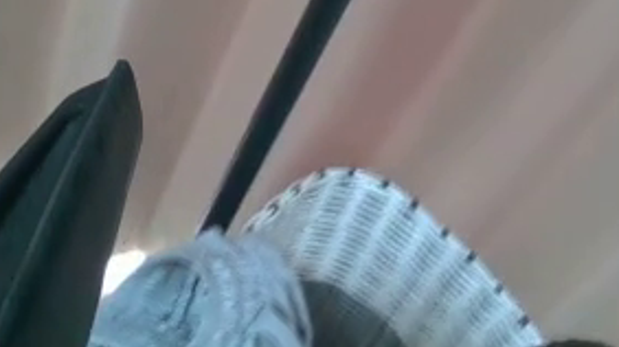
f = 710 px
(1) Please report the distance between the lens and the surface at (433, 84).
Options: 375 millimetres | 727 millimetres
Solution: 727 millimetres
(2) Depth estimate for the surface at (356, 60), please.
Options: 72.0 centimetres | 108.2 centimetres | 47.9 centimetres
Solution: 72.0 centimetres
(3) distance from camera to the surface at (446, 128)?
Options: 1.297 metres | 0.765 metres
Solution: 0.765 metres
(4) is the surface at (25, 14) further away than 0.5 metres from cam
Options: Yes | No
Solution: Yes
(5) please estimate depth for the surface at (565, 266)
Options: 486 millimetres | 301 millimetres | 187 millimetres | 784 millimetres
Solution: 784 millimetres
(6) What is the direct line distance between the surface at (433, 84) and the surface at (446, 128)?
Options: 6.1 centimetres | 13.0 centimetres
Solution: 6.1 centimetres
